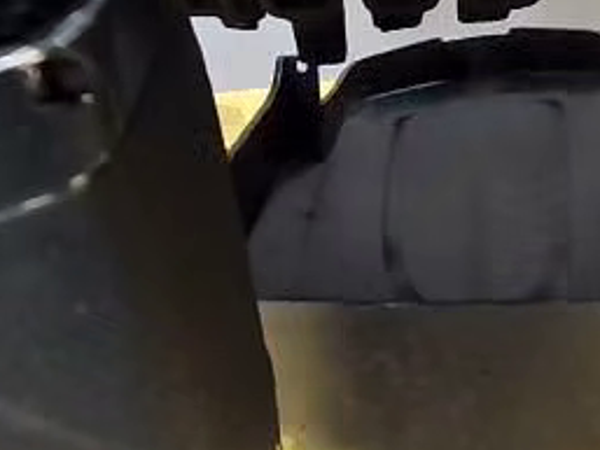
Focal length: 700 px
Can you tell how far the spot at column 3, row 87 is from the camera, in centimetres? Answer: 4.9
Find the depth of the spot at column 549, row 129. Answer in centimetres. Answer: 27.8
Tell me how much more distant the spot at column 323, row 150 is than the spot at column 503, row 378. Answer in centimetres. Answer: 15.8
